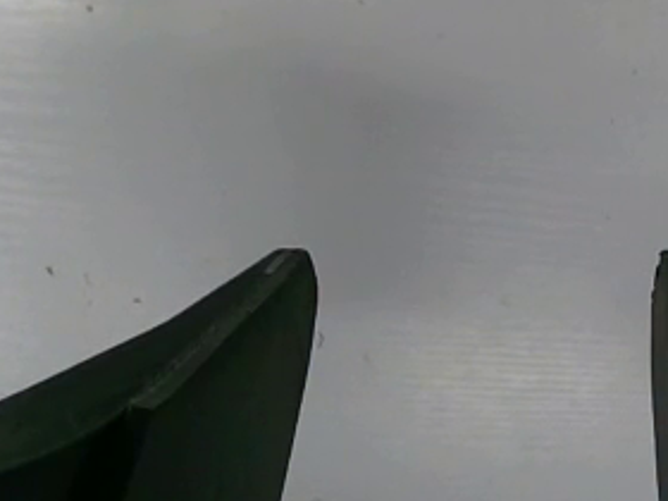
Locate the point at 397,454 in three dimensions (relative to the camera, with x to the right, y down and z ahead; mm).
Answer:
(25, 77, 363)

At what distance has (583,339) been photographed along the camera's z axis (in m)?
0.365

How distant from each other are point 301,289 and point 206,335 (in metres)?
0.035

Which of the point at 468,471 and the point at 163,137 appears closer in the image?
the point at 163,137

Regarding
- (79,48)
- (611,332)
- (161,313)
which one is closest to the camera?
(79,48)

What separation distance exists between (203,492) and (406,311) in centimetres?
24.6

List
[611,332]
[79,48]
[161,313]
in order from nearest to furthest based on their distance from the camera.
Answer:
[79,48] < [161,313] < [611,332]

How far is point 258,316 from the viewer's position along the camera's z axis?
0.393ft

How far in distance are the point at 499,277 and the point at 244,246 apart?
3.73 inches

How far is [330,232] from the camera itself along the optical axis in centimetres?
33.1

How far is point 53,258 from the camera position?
316mm

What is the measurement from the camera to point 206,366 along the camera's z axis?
102 mm

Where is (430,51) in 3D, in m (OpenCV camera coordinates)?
(0.033, -0.069, 0.318)

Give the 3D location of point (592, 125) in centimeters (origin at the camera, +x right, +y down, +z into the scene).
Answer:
(9.6, -4.6, 33.8)

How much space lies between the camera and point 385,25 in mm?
313

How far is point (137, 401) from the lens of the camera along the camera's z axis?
3.60 inches

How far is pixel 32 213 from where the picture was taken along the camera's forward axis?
1.017ft

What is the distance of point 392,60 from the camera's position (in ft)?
1.040

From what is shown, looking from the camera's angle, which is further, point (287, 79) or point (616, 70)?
point (616, 70)

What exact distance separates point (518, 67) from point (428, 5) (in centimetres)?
4.0

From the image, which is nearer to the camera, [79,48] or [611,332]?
[79,48]

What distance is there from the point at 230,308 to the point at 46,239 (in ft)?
0.687
